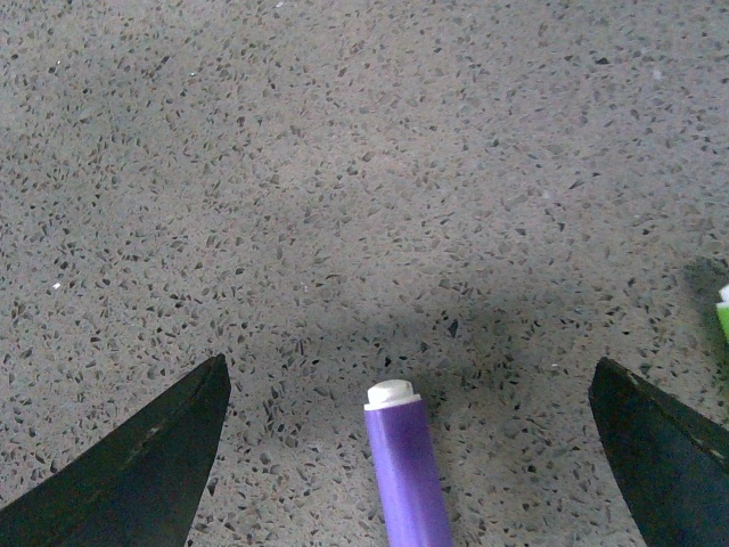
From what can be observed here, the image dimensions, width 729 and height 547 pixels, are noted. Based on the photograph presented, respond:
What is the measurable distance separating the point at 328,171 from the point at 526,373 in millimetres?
83

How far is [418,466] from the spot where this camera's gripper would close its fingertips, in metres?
0.027

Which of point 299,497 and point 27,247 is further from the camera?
point 27,247

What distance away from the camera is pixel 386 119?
0.144 metres

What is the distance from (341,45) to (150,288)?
10.1cm

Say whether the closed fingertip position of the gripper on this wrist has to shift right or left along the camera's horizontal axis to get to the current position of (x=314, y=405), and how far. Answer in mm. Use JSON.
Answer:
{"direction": "left", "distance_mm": 23}

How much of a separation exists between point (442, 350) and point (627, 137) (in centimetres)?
8.4

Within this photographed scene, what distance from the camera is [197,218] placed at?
143 millimetres

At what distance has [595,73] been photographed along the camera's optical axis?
14.0 centimetres

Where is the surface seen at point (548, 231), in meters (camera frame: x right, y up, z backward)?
(0.053, 0.014, -0.131)

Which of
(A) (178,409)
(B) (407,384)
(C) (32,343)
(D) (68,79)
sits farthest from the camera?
(D) (68,79)

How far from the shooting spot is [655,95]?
137 millimetres

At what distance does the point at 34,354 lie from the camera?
139mm

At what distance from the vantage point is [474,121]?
141mm

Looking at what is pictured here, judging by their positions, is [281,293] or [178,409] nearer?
[178,409]

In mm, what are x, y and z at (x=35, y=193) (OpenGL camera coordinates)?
(-112, 30, -153)

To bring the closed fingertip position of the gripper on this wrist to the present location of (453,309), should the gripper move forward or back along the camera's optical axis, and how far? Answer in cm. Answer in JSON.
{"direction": "forward", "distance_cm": 2.7}

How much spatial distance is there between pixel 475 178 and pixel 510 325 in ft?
0.148

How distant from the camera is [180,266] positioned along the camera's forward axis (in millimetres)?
140

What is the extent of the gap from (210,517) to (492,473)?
0.077 metres

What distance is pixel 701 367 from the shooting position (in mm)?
118

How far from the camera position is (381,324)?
0.130m

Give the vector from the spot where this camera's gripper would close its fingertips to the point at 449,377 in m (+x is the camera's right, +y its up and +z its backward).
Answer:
(0.014, -0.005, -0.023)

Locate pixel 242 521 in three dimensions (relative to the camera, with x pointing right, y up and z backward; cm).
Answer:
(-3.3, -6.5, -12.1)

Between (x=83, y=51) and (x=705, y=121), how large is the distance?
0.209 meters

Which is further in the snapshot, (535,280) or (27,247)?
(27,247)

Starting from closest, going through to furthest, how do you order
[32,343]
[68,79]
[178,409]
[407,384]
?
[178,409], [407,384], [32,343], [68,79]
